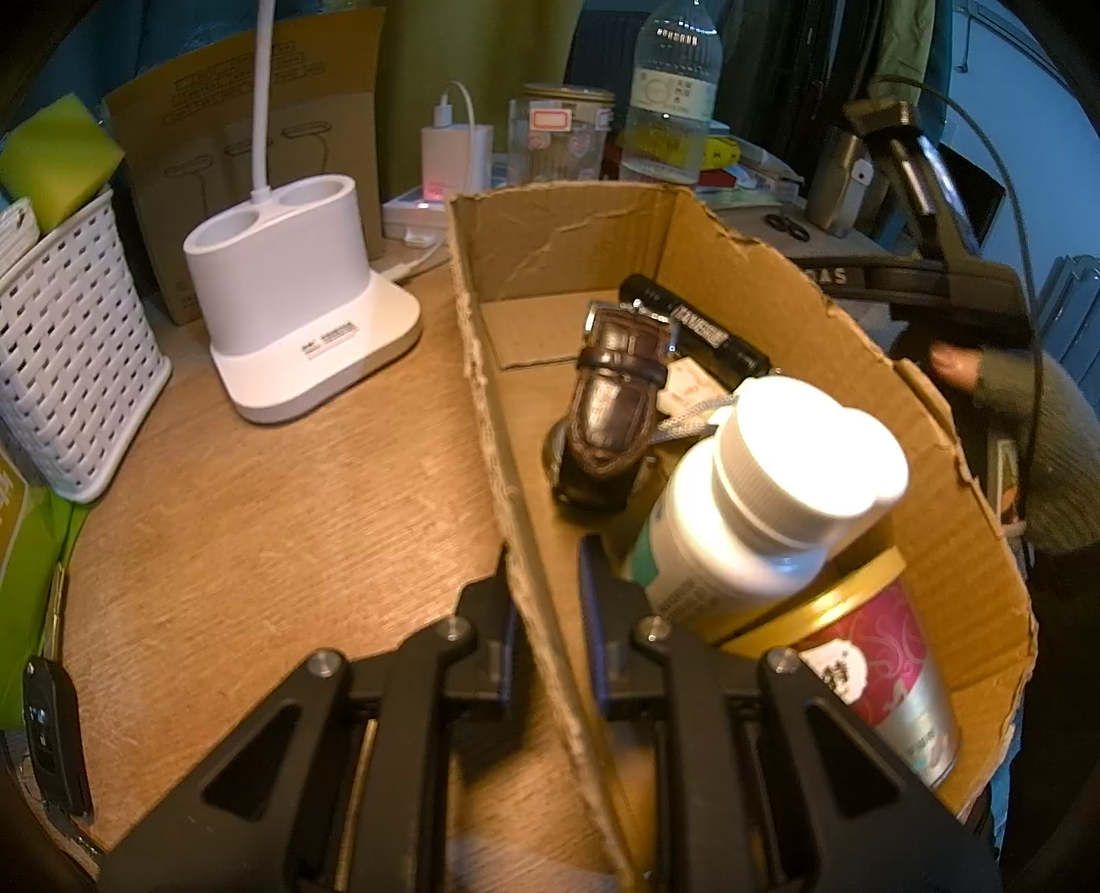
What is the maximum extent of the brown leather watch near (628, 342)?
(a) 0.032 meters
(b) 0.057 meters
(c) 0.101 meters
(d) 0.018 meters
b
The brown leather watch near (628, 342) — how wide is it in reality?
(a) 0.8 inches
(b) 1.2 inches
a
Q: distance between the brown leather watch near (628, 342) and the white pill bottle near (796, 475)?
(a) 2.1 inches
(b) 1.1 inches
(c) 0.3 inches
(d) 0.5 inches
a
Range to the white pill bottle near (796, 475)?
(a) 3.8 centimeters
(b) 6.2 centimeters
b
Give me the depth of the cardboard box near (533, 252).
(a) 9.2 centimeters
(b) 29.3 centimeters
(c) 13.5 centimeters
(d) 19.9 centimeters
d
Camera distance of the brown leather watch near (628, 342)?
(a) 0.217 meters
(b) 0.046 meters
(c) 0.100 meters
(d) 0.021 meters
c
